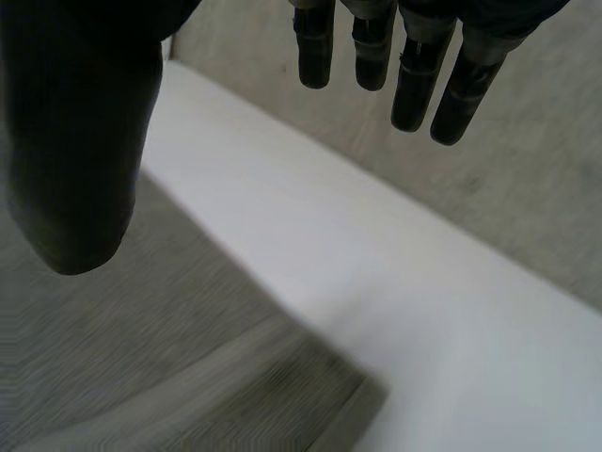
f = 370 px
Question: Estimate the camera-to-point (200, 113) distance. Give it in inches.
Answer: Around 26.0in

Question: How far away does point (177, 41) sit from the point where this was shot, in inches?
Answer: Around 35.8in

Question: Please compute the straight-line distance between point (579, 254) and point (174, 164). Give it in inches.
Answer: Around 22.0in

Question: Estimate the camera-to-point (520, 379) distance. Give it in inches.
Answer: Around 14.1in

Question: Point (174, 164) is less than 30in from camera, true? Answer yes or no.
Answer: Yes

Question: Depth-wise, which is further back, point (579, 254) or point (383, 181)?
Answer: Point (383, 181)

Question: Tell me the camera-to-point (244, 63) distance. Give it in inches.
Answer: Around 31.2in

